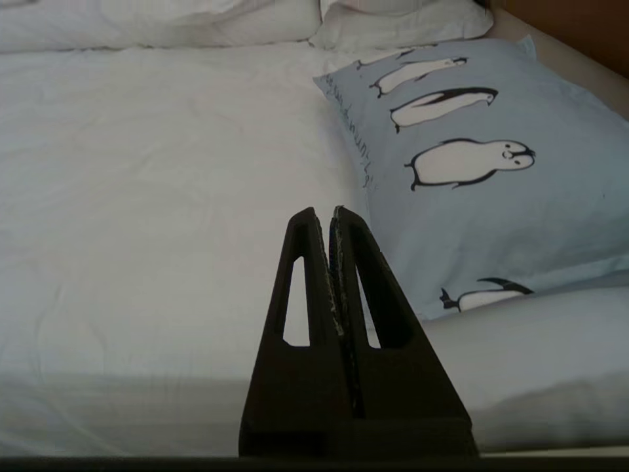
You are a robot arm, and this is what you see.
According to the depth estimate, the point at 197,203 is 58.5 centimeters from the camera.
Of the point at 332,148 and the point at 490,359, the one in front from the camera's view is the point at 490,359.
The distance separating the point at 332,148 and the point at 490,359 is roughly 41.4 centimeters.
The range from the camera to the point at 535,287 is 39.7 centimeters.
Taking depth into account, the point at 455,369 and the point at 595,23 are 62.3 centimeters apart.
